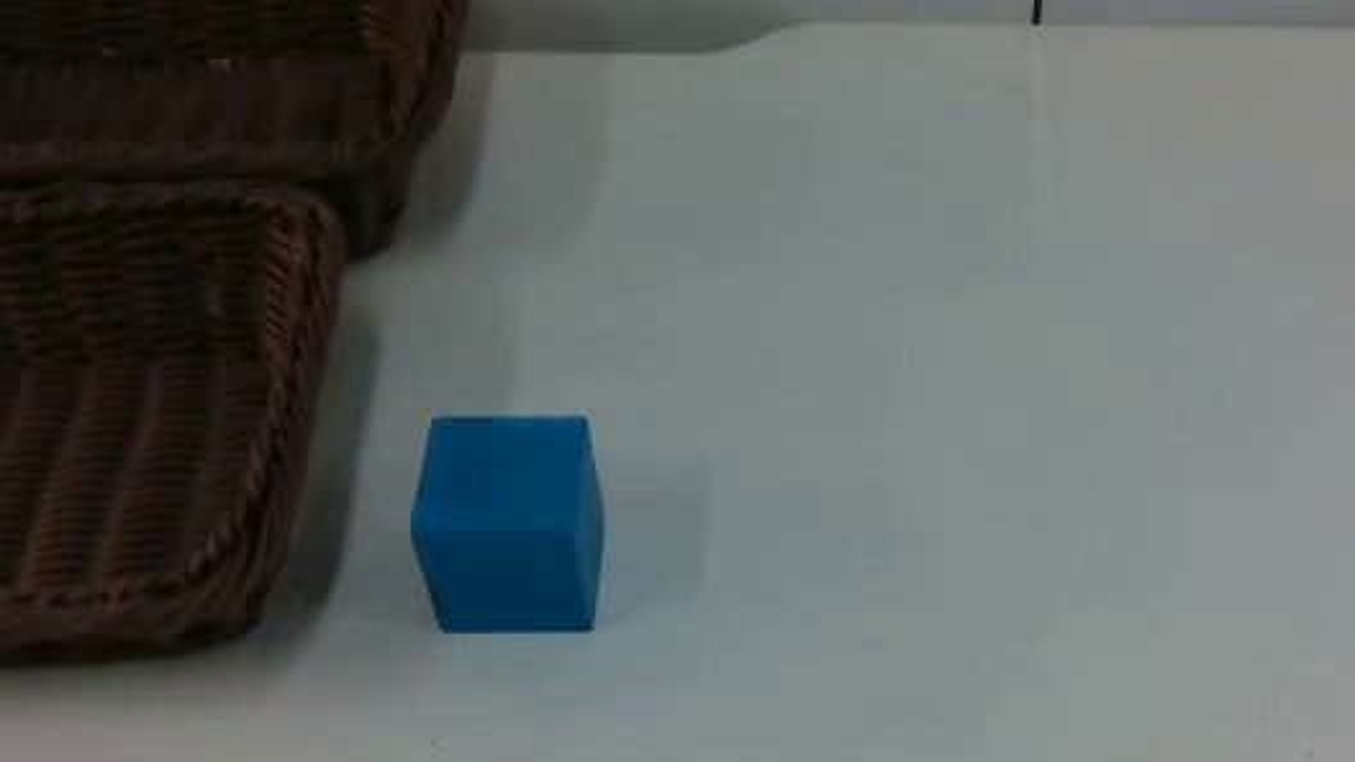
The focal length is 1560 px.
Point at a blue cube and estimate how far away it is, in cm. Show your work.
Position in the image: (509, 524)
Edges: (508, 416), (508, 632)
Span in the image = 632 − 416 = 216 px
Physical span ≈ 6.8 cm
Depth = focal length × physical span / span in the image = 1560 × 6.8 / 216 = 49.1 cm
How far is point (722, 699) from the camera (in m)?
0.483
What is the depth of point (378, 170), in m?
0.564
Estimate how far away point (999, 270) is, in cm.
61.7
